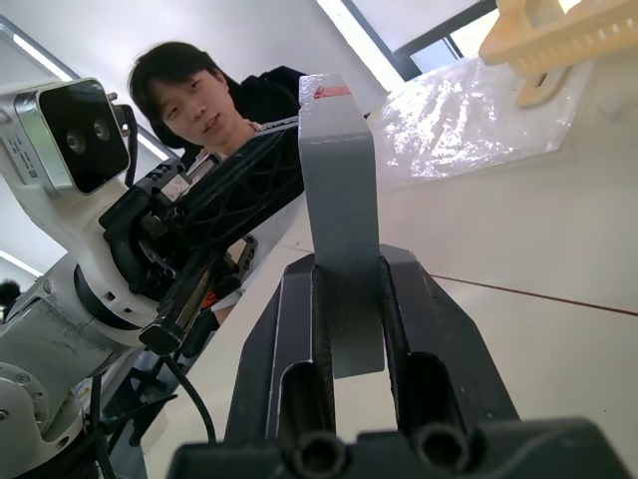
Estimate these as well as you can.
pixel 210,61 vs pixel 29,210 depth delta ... 74.3 centimetres
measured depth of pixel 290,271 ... 9.0 centimetres
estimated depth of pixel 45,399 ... 19.2 centimetres
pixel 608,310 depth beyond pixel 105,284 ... 7.3 centimetres
